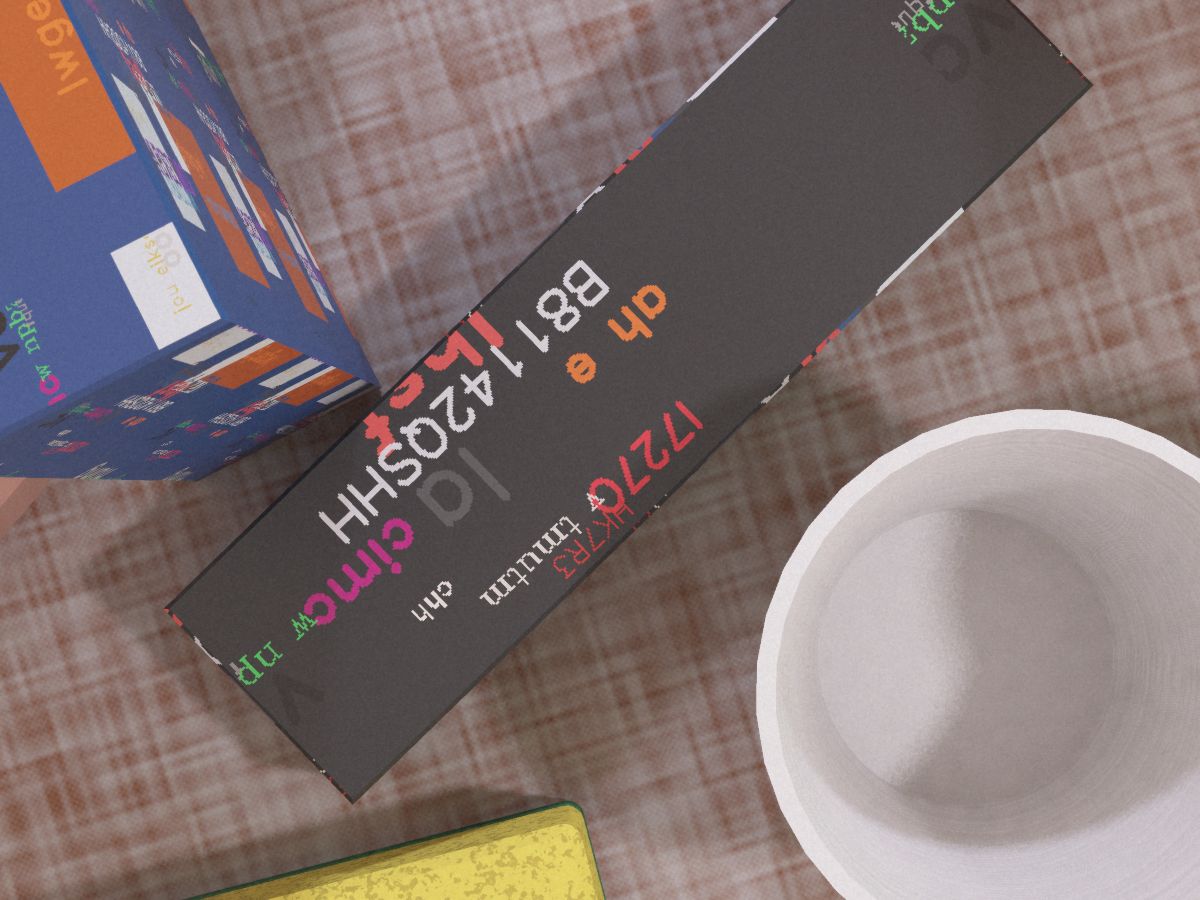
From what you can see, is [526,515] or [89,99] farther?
[526,515]

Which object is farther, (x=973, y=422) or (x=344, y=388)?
(x=344, y=388)

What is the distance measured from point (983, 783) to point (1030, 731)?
1.3 centimetres

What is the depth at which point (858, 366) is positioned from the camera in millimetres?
456

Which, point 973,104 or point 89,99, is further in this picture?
point 973,104

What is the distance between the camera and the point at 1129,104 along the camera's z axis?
457 millimetres

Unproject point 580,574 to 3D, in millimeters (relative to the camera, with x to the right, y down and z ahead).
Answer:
(-3, 22, 421)

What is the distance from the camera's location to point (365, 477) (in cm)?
42.1

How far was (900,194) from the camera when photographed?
1.383 feet

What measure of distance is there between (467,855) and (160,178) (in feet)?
0.58

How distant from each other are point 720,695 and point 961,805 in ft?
0.16

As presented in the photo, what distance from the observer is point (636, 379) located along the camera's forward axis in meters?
0.42

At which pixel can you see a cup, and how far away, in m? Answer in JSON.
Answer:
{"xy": [995, 668], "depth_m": 0.451}

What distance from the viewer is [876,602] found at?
1.480ft

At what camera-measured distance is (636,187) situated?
0.42 m

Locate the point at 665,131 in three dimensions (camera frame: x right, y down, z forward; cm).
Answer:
(1.1, -5.6, 42.2)

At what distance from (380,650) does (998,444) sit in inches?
4.48

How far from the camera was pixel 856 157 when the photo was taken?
1.384 feet
